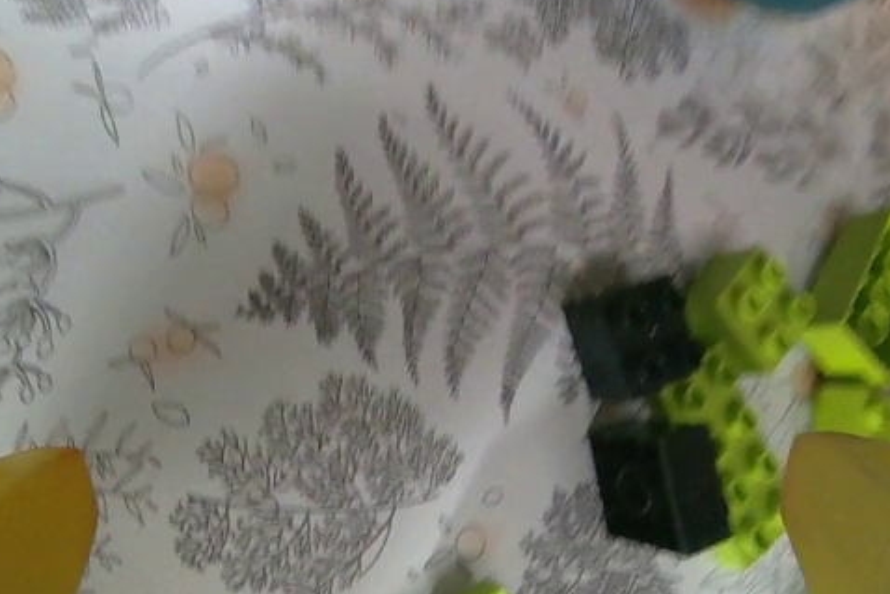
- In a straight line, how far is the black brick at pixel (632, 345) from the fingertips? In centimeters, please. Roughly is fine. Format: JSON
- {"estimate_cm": 13}
